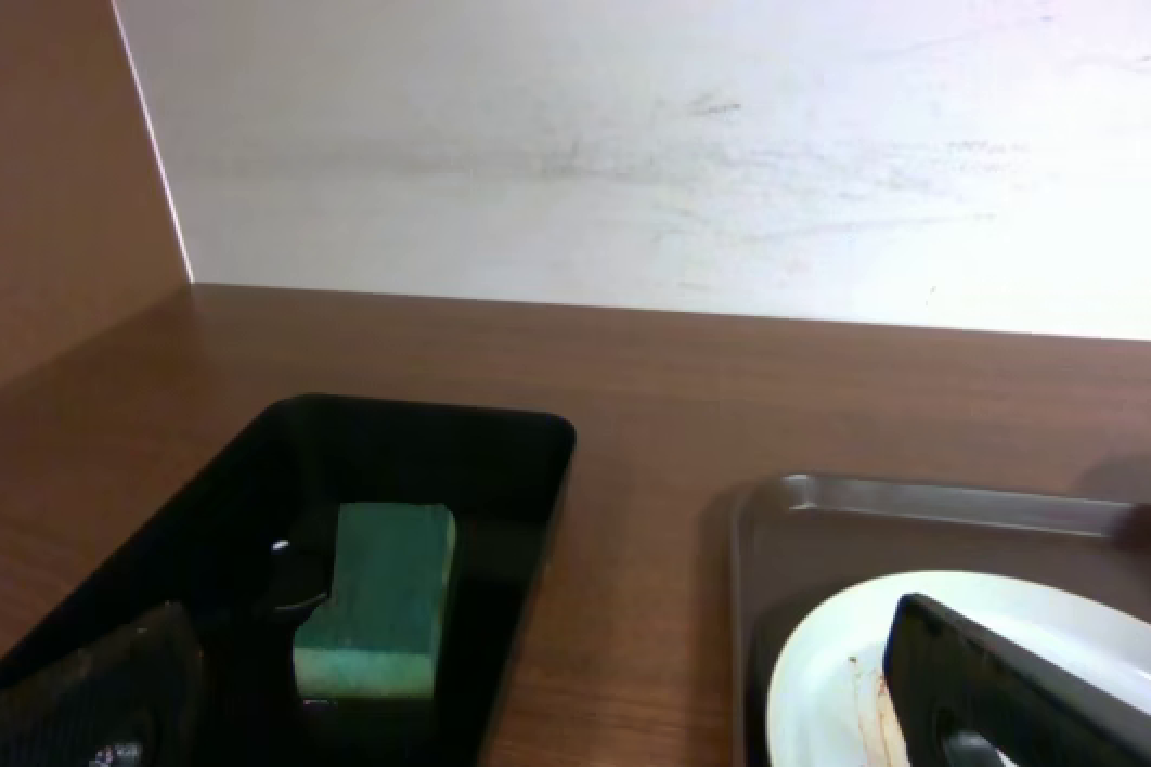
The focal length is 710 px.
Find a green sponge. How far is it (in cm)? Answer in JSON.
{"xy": [365, 651], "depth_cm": 26.7}
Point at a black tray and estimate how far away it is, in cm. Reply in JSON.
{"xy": [332, 451], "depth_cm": 41.9}
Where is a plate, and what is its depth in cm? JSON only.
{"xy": [833, 724], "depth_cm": 26.5}
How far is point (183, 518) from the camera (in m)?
0.334
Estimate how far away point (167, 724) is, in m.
0.091
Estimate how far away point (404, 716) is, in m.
0.275
